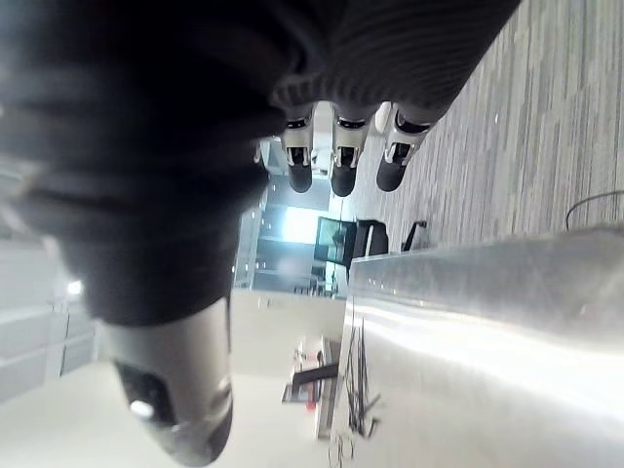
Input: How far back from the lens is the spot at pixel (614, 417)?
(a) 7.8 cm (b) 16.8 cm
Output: (a)
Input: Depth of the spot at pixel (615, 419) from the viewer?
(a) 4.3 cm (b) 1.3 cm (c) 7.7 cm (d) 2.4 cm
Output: (c)
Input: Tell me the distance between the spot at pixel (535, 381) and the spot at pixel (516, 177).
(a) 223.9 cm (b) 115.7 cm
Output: (b)
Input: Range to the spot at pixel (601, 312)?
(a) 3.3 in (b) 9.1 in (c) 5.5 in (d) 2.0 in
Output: (a)
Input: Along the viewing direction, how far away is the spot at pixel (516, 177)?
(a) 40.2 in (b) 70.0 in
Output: (a)
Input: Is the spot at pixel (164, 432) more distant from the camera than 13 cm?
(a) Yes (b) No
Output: (b)
